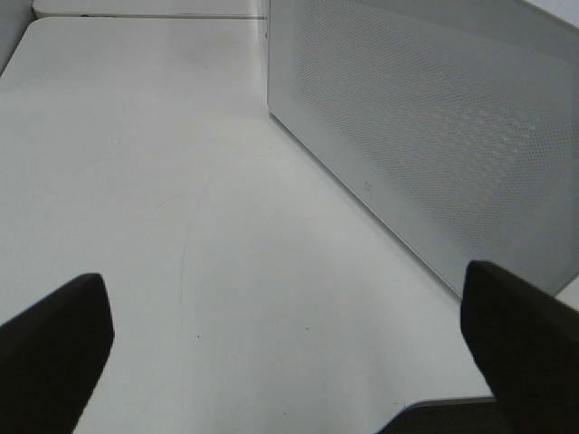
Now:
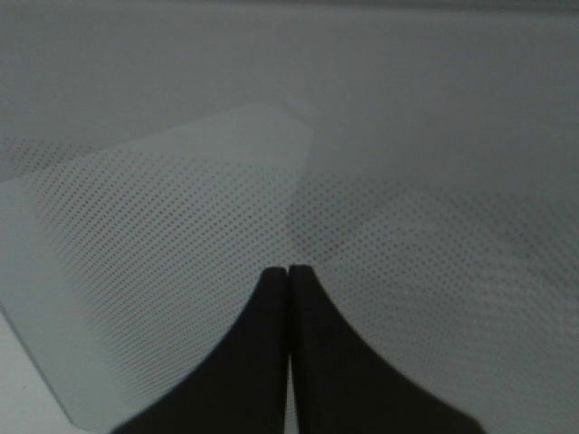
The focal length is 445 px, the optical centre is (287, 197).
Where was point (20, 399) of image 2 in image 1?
[238, 96]
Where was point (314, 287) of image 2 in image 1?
on the gripper
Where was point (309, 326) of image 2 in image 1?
on the gripper
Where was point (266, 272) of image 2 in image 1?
on the gripper
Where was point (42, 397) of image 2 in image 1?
[249, 98]
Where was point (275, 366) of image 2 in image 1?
on the gripper
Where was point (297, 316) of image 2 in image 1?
on the gripper
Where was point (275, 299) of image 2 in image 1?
on the gripper
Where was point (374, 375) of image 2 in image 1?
on the gripper
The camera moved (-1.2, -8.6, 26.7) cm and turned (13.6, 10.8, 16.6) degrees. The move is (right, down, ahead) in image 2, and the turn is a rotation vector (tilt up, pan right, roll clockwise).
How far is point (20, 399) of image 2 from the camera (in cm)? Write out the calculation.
In image 1: (238, 96)
Lens distortion: small
Corrected for the turn = (238, 96) rotated by (-13.6, -10.8, -16.6) degrees = (141, 231)
Parallax in y = 231 − 399 = -168 px
Pixels from centre = 231 − 197 = 34 px
Depth = (focal length × move down − pixels from centre × move ahead) ÷ parallax = (445 × (-8.6) − 34 × 26.7) ÷ (-168) = (-3827 − 907.8) ÷ (-168) = -4734.8 ÷ (-168) = 28.2 cm
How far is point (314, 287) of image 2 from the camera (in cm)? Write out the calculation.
In image 1: it moves with the camera, so can't triangulate
Estimated depth ≈ 10.3 cm
